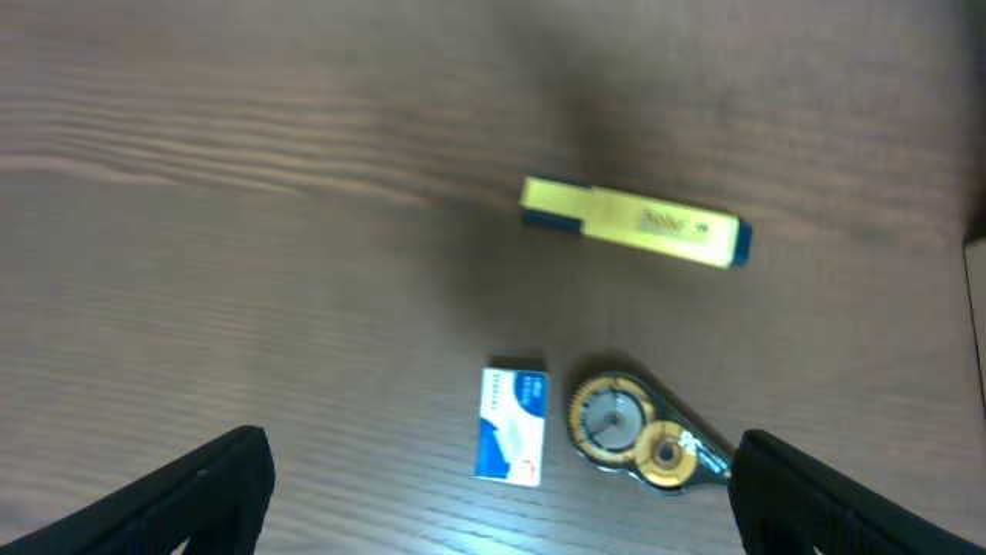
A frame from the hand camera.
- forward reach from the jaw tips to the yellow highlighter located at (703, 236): 163 mm
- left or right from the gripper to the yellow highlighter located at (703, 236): right
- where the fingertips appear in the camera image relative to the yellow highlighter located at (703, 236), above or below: below
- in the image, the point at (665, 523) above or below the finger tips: below
